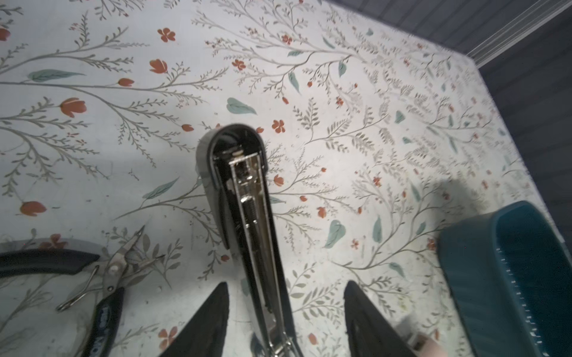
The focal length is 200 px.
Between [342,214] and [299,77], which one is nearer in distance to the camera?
[342,214]

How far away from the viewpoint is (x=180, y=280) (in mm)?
149

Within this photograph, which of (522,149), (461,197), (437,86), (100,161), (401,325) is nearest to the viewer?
(100,161)

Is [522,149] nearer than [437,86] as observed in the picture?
No

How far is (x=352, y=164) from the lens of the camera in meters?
0.252

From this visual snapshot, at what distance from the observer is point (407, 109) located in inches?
13.38

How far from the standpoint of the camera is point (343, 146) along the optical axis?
0.840ft

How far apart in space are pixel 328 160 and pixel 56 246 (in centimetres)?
23.5

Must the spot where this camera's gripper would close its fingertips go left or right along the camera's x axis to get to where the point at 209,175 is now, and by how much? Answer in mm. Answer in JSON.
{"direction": "left", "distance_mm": 31}

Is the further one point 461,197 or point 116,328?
point 461,197

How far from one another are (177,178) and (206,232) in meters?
0.049

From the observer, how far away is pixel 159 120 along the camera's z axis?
6.99 inches

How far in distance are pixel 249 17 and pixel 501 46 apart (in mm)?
696

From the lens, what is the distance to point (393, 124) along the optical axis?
0.311 meters

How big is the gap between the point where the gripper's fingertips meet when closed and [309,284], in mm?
102

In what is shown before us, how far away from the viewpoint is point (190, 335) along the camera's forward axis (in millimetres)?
64

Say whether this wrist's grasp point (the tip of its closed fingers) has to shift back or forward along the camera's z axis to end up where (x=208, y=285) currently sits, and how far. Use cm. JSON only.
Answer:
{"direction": "forward", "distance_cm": 6.0}

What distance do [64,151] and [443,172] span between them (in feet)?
1.479

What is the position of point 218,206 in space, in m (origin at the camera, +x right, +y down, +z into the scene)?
(-0.033, 0.013, 0.098)

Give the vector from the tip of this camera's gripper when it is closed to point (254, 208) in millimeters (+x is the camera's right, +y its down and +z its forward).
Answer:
(-14, -38, 0)

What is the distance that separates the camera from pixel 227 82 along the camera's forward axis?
0.712 feet

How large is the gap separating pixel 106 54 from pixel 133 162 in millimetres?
99

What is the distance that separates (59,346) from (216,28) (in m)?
0.284

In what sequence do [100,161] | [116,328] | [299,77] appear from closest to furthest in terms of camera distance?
1. [116,328]
2. [100,161]
3. [299,77]

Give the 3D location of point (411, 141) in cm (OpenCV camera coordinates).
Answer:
(19.7, -5.5, 31.6)

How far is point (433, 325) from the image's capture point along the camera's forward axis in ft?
0.739

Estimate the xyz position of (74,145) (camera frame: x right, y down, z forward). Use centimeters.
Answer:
(-15.7, -2.3, 14.8)
